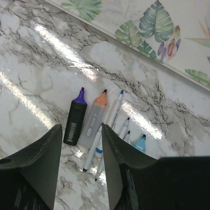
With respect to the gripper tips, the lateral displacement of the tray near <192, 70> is 18 cm right.
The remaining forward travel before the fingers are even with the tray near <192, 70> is 14 cm.
